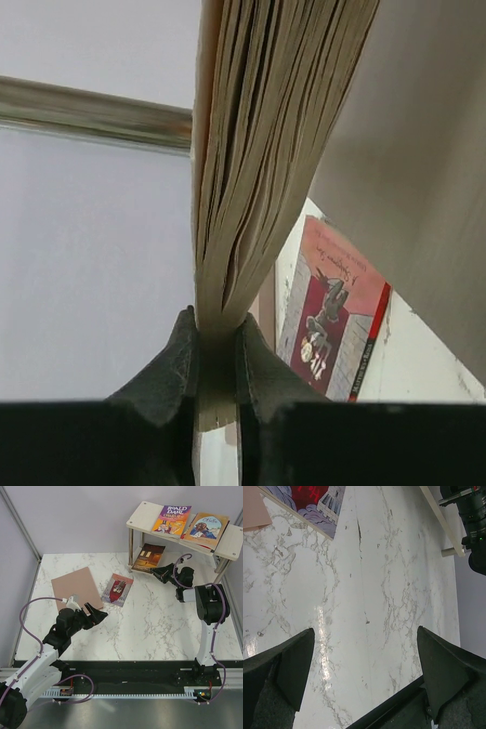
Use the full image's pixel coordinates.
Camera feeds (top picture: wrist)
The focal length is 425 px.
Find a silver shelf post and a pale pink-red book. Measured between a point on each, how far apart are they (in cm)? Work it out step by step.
Silver shelf post: at (36, 103), depth ~ 22.5 cm
Pale pink-red book: at (332, 309), depth ~ 32.7 cm
Offset in the image plane ~ 22.0 cm
Depth offset = 32.7 - 22.5 = 10.2 cm
Distance = sqrt(offset in the image plane**2 + depth offset**2) = sqrt(22.0**2 + 10.2**2) = 24.2 cm
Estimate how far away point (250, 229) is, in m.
0.107
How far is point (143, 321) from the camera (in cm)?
86.4
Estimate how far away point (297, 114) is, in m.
0.094
